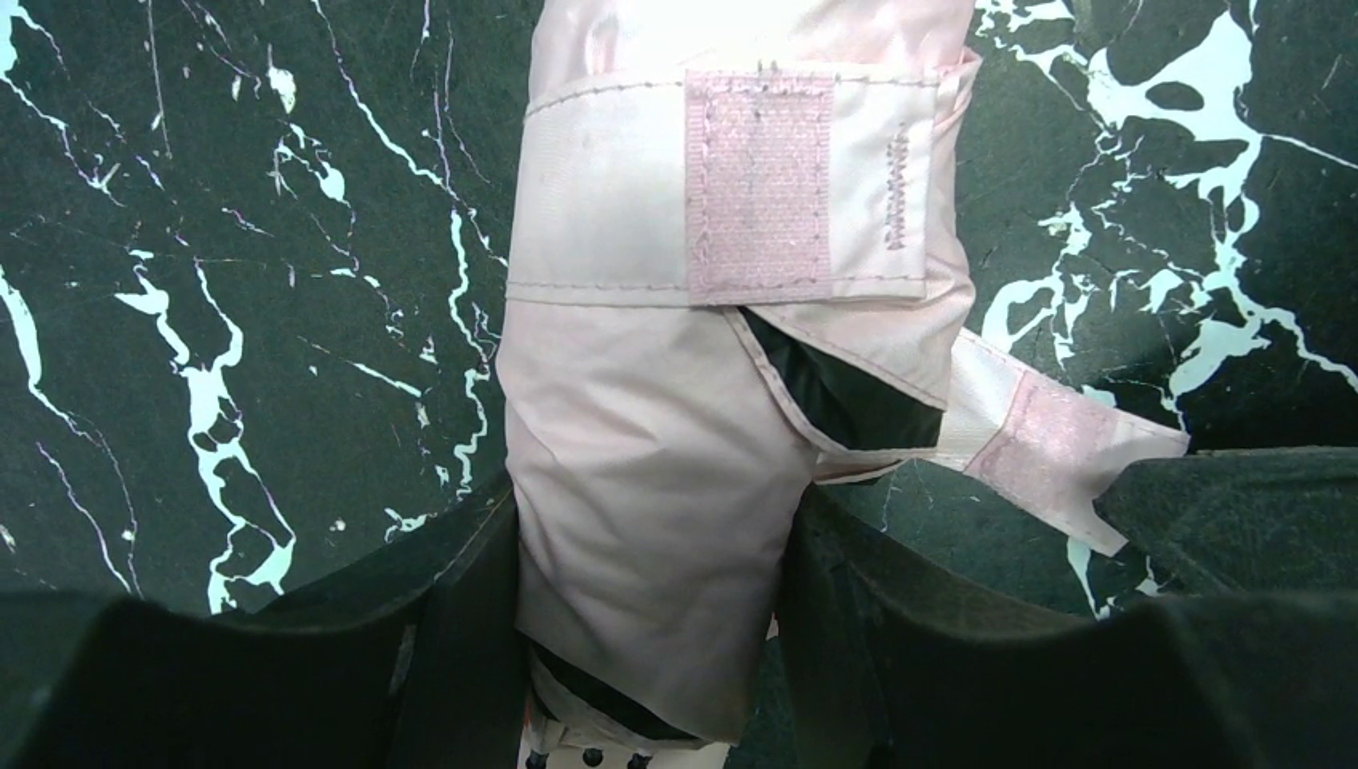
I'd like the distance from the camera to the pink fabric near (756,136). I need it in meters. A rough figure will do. Around 0.09 meters.
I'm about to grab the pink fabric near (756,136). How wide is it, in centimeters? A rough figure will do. That'd be about 2 centimeters.
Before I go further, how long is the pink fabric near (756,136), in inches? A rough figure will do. My estimate is 1 inch.
